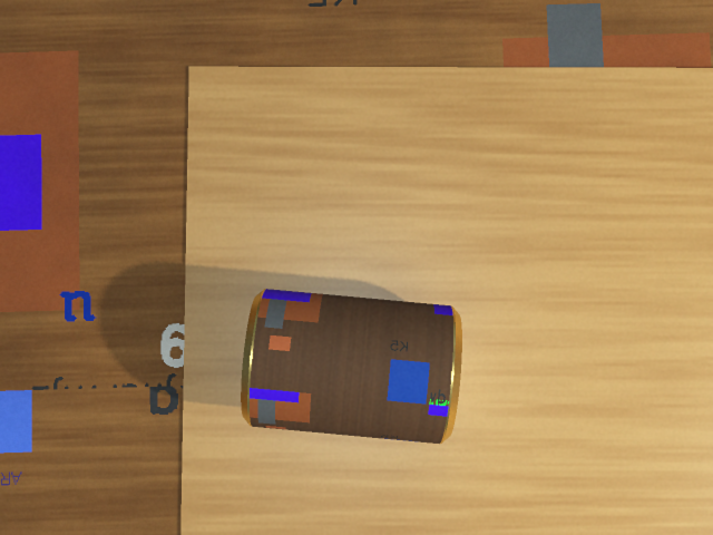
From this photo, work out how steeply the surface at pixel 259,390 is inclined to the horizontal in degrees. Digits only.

26

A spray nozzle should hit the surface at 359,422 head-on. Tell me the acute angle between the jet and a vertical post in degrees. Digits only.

50

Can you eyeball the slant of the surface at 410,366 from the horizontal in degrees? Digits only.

5

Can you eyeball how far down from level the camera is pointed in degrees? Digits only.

85

